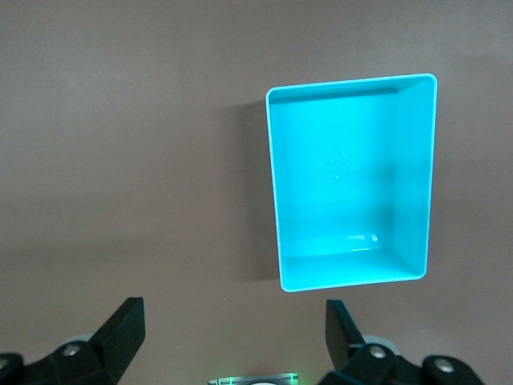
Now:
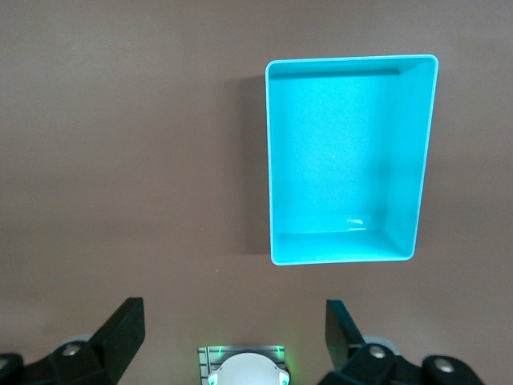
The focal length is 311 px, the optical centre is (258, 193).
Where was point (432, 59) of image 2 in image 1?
[430, 78]
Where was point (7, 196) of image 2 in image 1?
[7, 234]
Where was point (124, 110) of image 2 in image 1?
[124, 142]
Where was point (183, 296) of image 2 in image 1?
[191, 327]
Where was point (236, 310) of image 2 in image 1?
[247, 338]
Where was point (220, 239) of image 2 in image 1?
[227, 267]
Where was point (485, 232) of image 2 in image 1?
[495, 244]
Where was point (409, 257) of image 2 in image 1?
[421, 276]
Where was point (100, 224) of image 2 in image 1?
[103, 259]
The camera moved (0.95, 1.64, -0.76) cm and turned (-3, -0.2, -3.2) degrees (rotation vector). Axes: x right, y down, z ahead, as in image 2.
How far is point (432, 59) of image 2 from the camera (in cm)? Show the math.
In image 1: (430, 78)
Lens distortion: small
Without the rotation = (430, 78) rotated by (3, 0.2, 3.2) degrees = (442, 69)
Parallax in x = 442 - 432 = 10 px
Pixels from centre = 442 - 258 = 184 px
Depth = (focal length * move right - pixels from centre * move ahead) / parallax = (311 * 0.95 - 184 * (-0.76)) / 10 = (295.45 - (-139.84)) / 10 = 435.29 / 10 = 43.5 cm
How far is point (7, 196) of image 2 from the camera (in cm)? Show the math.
In image 1: (7, 234)
Lens distortion: small
Without the rotation = (7, 234) rotated by (3, 0.2, 3.2) degrees = (8, 204)
Parallax in y = 204 - 196 = 8 px, too small to triangulate
Depth by eye ~ 58.5 cm
